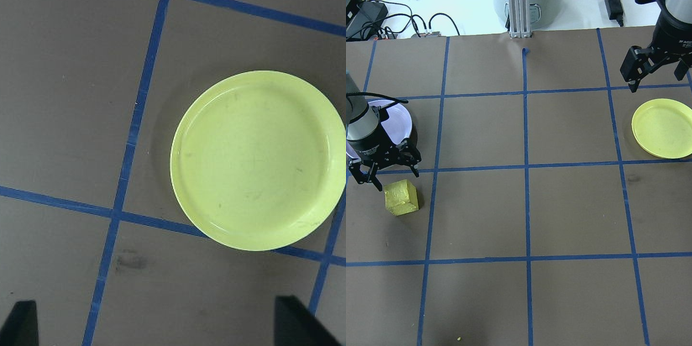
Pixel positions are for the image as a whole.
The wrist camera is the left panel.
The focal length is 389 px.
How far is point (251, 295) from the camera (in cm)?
42.9
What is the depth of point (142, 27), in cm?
39.4
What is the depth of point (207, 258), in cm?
42.3
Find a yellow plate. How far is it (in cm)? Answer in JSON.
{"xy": [261, 160], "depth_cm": 40.9}
